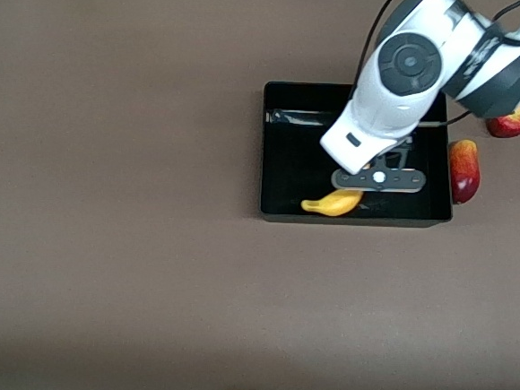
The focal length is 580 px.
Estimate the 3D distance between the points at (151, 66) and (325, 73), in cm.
34.7
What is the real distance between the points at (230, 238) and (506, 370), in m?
0.518
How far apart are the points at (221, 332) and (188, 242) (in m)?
0.166
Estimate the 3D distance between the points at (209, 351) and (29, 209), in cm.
41.8
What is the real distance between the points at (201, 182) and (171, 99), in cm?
18.0
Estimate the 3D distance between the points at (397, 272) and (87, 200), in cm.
57.8
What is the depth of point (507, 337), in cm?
99.8
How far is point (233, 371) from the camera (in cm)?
97.6
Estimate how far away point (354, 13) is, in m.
1.205
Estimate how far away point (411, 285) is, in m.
1.028
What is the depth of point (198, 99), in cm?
114.4
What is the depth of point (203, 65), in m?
1.167
